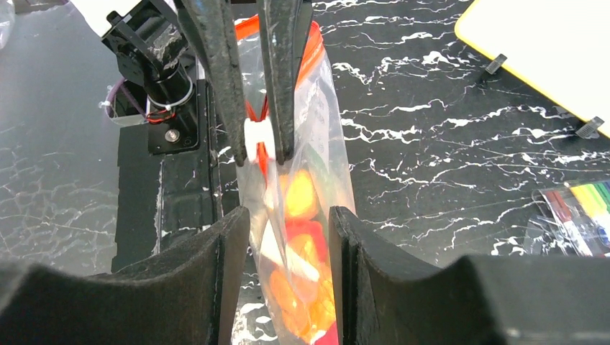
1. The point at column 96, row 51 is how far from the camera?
51.3cm.
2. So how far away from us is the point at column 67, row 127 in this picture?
44.9cm.
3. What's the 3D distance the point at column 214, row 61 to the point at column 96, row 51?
55.6cm.
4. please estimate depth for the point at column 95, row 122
45.1cm.
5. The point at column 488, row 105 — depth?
45.5cm.
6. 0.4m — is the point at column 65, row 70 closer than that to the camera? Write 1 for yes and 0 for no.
0
